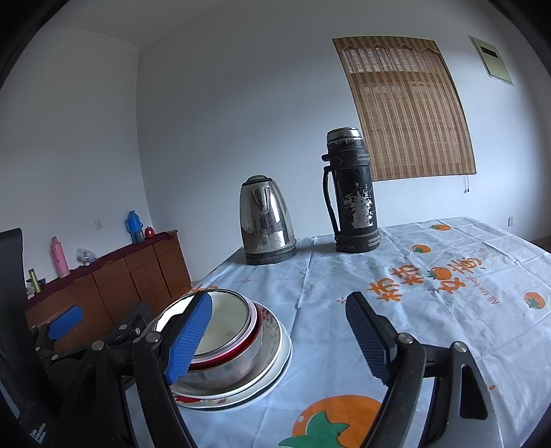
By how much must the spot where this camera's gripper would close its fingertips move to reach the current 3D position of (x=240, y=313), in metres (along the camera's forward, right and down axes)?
(0.080, -0.039, 0.043)

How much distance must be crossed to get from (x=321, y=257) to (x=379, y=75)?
194.2 cm

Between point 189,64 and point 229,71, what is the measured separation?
663 millimetres

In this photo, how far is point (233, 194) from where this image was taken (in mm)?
2016

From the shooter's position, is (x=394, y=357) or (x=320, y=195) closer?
(x=394, y=357)

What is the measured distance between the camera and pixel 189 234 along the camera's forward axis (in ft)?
7.55

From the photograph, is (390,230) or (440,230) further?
(390,230)

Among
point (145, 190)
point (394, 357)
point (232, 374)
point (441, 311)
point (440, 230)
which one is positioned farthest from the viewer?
point (145, 190)

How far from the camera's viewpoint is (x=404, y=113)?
4.651ft

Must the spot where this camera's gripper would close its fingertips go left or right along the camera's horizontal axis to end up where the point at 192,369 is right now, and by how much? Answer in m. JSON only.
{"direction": "left", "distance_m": 0.073}

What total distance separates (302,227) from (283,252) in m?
1.34

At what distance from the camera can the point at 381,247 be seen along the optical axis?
20.96 inches

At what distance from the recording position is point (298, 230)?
1928 millimetres

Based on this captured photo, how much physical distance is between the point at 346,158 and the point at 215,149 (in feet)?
5.87

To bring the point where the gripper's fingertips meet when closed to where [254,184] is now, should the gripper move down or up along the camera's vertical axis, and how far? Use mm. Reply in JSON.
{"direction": "up", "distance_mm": 183}

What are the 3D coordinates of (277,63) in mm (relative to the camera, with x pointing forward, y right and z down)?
(1538, -6, -1680)

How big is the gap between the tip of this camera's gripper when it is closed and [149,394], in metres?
0.10

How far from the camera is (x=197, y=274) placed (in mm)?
2441

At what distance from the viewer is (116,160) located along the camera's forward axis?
1886mm

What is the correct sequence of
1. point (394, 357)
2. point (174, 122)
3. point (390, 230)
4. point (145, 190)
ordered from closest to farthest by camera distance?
point (394, 357)
point (390, 230)
point (174, 122)
point (145, 190)

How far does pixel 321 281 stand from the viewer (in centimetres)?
42.9

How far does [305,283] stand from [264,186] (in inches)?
11.29

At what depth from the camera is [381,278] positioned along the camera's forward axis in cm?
37.6

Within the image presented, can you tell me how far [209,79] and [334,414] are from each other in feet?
8.51

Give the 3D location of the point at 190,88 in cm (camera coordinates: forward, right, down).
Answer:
(181.6, -99.4, -169.9)

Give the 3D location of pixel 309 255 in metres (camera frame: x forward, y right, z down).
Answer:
(0.601, 0.090, 0.051)
